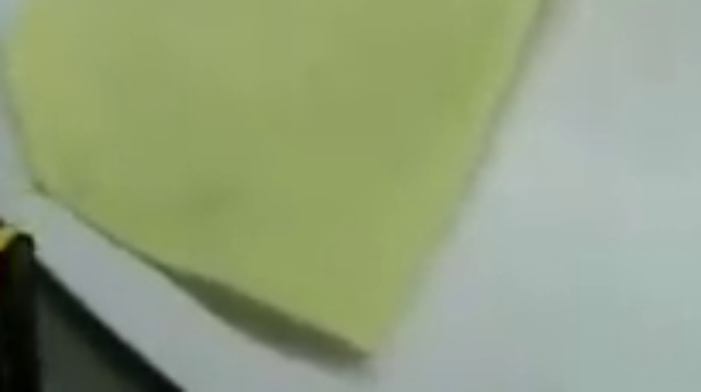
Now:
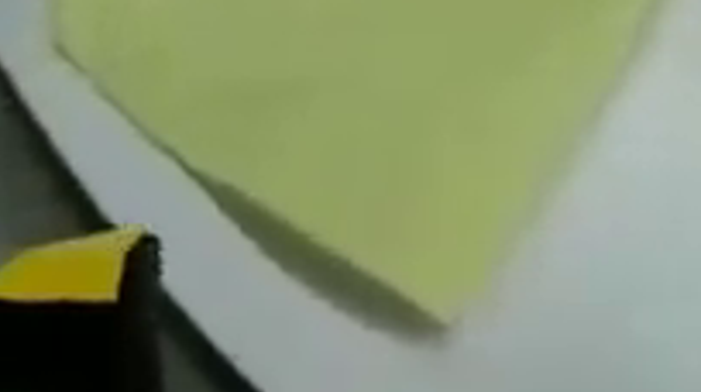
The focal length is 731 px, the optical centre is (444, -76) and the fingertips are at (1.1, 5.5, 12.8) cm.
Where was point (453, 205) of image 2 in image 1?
[364, 262]
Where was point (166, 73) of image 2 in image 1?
[125, 190]
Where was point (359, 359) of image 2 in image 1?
[306, 390]
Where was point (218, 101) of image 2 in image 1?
[171, 208]
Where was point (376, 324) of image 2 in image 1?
[310, 360]
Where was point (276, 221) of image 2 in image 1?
[228, 294]
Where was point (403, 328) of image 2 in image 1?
[333, 359]
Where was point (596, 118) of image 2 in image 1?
[473, 184]
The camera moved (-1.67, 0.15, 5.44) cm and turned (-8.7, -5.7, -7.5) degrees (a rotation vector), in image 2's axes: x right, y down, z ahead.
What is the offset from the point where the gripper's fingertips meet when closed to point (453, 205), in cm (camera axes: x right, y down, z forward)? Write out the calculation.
In image 1: (364, 262)
Lens distortion: too large to triangulate
Depth by eye ≈ 17.2 cm
Right of the camera ≈ 0.2 cm
Down from the camera ≈ 7.0 cm
Offset = (right, down, depth) − fingertips = (0.2, 7.0, 17.2) − (1.1, 5.5, 12.8) = (-0.9, 1.5, 4.4) cm
Would the fingertips close on that exact spot? no
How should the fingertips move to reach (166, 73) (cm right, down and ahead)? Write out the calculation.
In image 1: (125, 190)
Lens distortion: too large to triangulate
Depth by eye ≈ 22.8 cm
Right of the camera ≈ -9.3 cm
Down from the camera ≈ 5.0 cm
Offset = (right, down, depth) − fingertips = (-9.3, 5.0, 22.8) − (1.1, 5.5, 12.8) = (-10.4, -0.5, 10.0) cm
Would the fingertips close on that exact spot? no
